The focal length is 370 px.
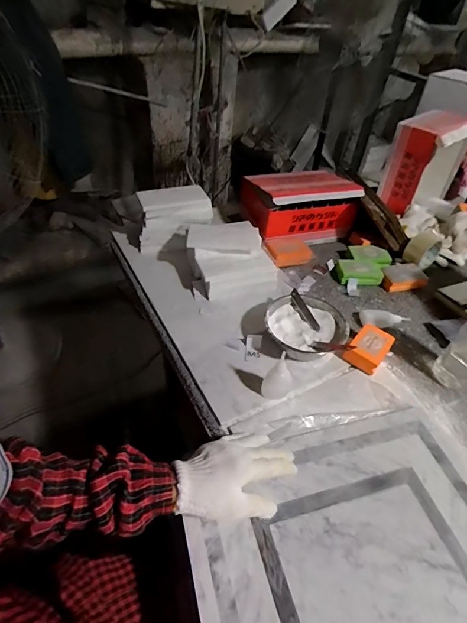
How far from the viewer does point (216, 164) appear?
206.5cm

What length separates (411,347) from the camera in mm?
711

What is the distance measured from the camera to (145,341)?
5.911 feet

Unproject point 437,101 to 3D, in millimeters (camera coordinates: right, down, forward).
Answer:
(558, -574, 1014)

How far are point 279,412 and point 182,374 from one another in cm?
17.6

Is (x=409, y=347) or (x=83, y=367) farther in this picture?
(x=83, y=367)

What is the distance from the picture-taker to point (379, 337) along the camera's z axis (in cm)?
66.8

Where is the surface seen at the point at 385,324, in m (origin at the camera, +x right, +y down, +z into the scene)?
(0.301, 0.025, 0.737)

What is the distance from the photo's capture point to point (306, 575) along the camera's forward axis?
1.375ft

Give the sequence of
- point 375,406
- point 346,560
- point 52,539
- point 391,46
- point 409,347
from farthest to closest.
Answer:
point 391,46, point 409,347, point 375,406, point 346,560, point 52,539

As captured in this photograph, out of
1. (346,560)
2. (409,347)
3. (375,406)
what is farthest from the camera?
(409,347)

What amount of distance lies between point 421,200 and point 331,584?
1.011 metres

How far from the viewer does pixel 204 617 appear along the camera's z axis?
0.386m

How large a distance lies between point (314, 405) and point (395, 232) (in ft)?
1.599

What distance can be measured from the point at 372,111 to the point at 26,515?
8.893 feet

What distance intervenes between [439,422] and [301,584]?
1.090 feet

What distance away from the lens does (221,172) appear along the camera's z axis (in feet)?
7.281

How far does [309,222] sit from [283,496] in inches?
24.30

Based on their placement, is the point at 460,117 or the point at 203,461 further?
the point at 460,117

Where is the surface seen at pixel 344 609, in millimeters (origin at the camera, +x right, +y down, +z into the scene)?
(120, 321, 400)

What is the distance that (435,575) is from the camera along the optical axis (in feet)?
1.396

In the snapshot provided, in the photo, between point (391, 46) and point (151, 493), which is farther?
point (391, 46)

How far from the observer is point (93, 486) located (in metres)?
0.386
